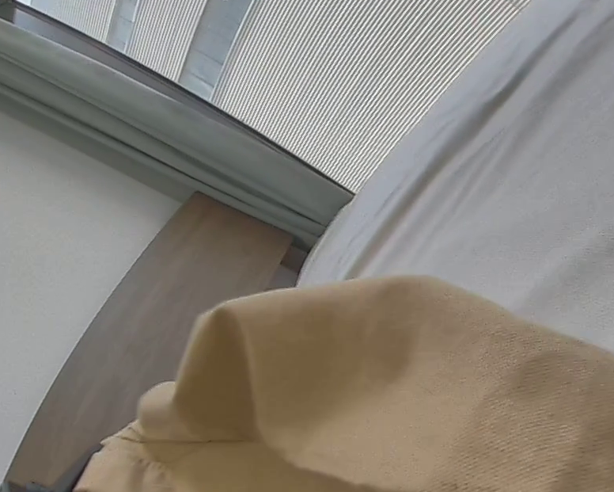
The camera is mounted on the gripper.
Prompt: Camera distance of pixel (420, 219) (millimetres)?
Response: 481 millimetres, roughly.

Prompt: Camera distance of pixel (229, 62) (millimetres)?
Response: 1405 millimetres, roughly.

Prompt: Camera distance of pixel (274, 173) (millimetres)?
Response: 1412 millimetres, roughly.

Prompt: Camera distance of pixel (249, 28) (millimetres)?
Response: 1327 millimetres, roughly.

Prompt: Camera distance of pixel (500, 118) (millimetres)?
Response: 435 millimetres, roughly.

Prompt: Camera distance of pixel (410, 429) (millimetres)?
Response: 90 millimetres, roughly.

